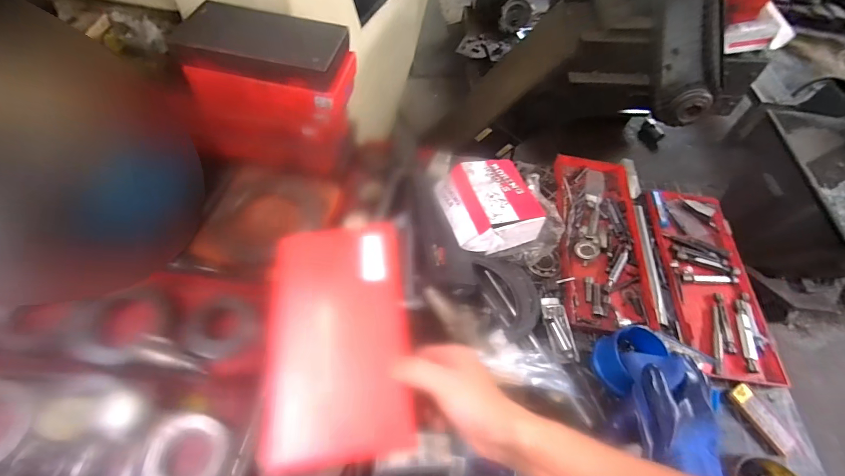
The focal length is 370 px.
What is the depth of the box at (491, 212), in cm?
65.9
